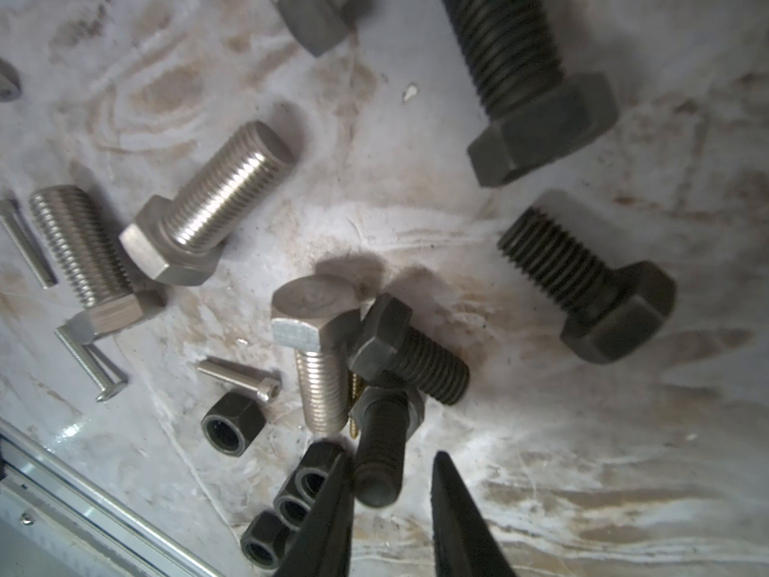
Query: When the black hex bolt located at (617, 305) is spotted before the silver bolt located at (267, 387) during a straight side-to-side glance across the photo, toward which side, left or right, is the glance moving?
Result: Left.
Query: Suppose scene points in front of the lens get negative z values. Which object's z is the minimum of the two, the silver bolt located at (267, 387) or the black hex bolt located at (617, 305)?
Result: The silver bolt.
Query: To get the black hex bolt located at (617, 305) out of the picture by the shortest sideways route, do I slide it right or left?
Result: Right.
